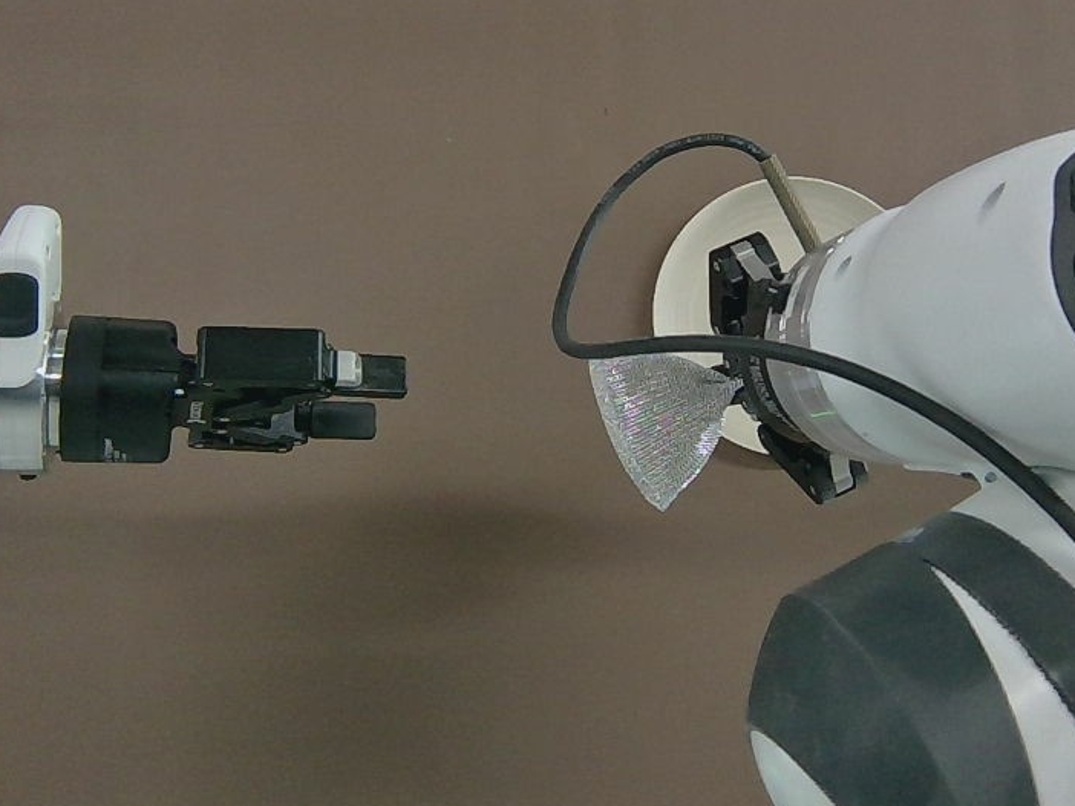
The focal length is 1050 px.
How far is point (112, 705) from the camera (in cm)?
81.7
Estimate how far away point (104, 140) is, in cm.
87.6
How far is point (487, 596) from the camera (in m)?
0.84
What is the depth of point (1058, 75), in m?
0.88
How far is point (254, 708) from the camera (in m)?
0.82
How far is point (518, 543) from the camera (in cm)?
84.2
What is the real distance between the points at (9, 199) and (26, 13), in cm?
16.1
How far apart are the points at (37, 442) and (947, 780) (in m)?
0.44
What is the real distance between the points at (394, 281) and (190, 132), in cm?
21.3
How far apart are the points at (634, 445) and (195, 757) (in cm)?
50.6
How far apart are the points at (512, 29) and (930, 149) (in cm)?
36.6
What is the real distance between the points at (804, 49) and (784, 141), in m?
0.08
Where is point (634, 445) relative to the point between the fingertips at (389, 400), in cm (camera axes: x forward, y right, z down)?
-4.1, 13.5, 2.1
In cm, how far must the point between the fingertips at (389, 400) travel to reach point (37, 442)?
17.5
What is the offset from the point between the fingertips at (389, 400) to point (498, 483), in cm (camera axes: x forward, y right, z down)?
25.7, 3.8, 8.2
